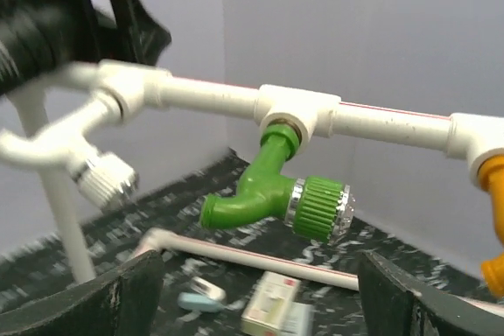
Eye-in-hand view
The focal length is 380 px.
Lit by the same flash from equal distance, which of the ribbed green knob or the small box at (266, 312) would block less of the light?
the ribbed green knob
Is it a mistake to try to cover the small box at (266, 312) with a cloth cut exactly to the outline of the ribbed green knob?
yes
